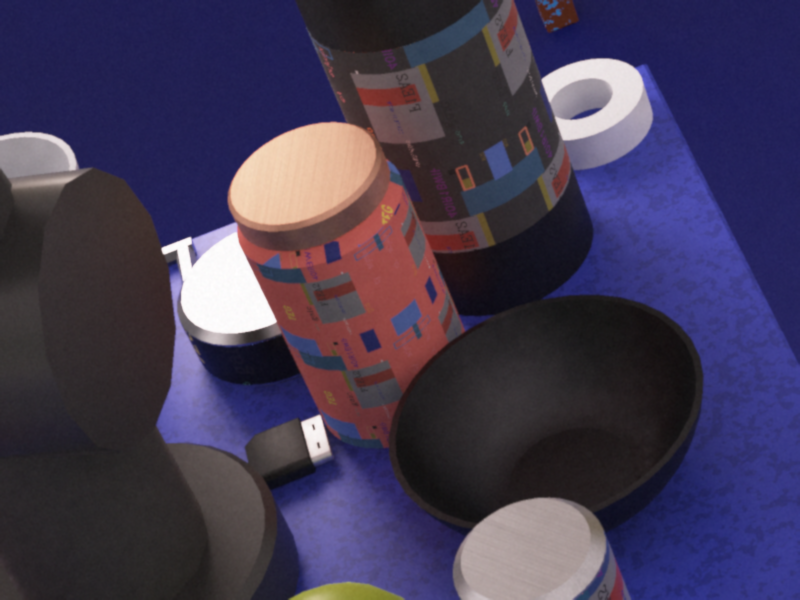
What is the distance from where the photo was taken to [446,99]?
1.023 meters

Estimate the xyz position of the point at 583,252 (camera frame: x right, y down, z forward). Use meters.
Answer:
(0.085, -0.022, 1.108)

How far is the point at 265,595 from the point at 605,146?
30.0 centimetres

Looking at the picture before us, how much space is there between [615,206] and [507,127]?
107 mm

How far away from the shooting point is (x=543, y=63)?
8.301ft

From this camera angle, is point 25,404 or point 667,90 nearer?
point 25,404

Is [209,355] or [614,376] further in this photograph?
[209,355]

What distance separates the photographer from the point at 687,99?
2406 mm

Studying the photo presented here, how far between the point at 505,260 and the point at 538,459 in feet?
0.351

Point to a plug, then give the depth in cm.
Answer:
[289,451], 106.3 cm

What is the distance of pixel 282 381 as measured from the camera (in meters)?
1.109

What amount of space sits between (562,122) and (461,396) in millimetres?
190

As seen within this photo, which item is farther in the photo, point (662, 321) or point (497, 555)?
point (662, 321)

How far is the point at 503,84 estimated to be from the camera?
1035 mm

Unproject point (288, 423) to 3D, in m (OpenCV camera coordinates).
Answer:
(-0.050, 0.055, 1.077)

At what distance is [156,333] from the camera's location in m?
0.936

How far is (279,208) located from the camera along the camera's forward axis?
98.4 centimetres

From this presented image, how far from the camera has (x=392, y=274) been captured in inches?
39.29

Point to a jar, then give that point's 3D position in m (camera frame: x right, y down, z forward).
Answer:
[343,272], at (-0.023, -0.011, 0.986)
